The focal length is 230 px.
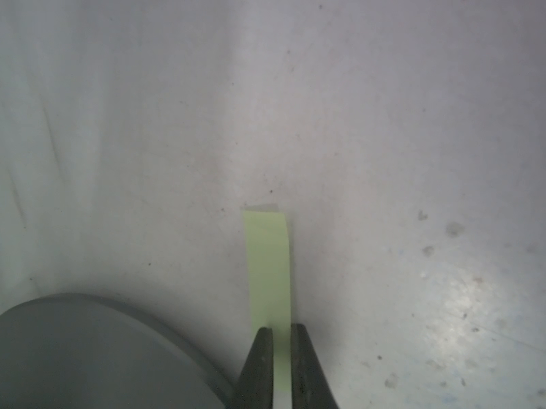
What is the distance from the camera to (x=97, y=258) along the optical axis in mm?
113

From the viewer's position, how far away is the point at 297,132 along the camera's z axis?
8.6 centimetres

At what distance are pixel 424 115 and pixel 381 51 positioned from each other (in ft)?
0.081

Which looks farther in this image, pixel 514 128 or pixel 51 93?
pixel 51 93

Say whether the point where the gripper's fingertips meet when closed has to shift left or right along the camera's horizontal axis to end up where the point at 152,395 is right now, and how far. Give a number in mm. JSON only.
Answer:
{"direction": "left", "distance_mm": 52}

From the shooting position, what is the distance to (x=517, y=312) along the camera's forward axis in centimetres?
8.0

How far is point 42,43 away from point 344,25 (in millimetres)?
132

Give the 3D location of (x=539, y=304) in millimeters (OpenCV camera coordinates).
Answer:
(89, 31, 78)

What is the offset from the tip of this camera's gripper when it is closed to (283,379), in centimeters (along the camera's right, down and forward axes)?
(0.6, 2.0, 0.4)

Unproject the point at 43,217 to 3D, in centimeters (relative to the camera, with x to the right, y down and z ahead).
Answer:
(-11.9, 0.7, 11.6)

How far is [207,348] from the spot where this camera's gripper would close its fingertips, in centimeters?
3.3

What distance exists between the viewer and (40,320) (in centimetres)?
10.9

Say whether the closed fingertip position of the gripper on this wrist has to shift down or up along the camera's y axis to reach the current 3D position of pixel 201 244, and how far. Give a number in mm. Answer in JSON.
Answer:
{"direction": "up", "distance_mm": 34}

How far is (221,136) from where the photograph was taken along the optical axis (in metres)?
0.092

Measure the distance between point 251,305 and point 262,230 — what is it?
0.103 ft

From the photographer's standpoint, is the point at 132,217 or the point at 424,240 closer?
the point at 424,240

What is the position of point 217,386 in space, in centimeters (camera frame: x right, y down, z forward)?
(-2.3, 7.1, 9.5)

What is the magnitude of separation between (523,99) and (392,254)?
59mm

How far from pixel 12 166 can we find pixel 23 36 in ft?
0.193

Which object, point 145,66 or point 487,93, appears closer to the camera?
point 487,93

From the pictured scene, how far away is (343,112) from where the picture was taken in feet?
0.270

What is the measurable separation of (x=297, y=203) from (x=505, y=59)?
0.076 m

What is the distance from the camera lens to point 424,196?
81 millimetres

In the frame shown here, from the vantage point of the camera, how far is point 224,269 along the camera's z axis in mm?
100

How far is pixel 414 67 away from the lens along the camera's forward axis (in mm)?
76
